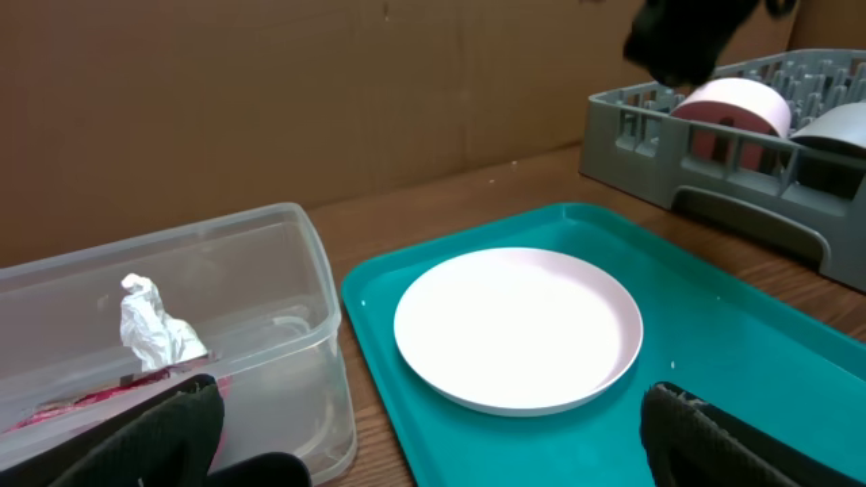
Would the test x > width / 2 evaluate to true for the teal plastic tray at [735, 345]?
yes
Which direction of camera yaw, right or left, would take the grey dish rack at [792, 202] farther from the middle of the image?
left
